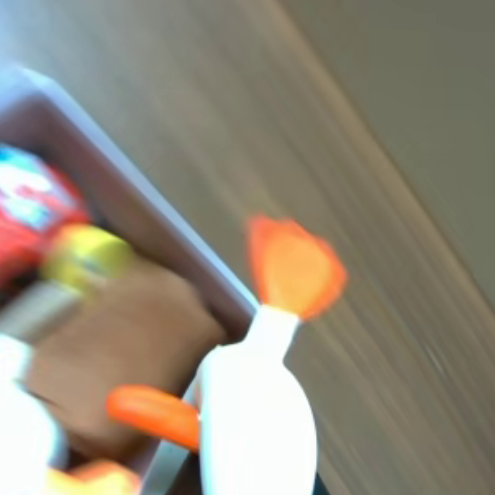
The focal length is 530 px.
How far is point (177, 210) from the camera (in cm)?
38.9
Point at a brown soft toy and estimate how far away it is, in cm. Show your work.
Location: (138, 335)
Endpoints: (56, 418), (200, 301)
Size in the image = √((200 − 56)² + (418 − 301)²) = 186 px
Real size ≈ 9.1 cm
Distance = focal length × real size / size in the image = 530 × 9.1 / 186 = 25.9 cm
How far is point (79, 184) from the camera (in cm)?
32.4
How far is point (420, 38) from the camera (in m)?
0.423
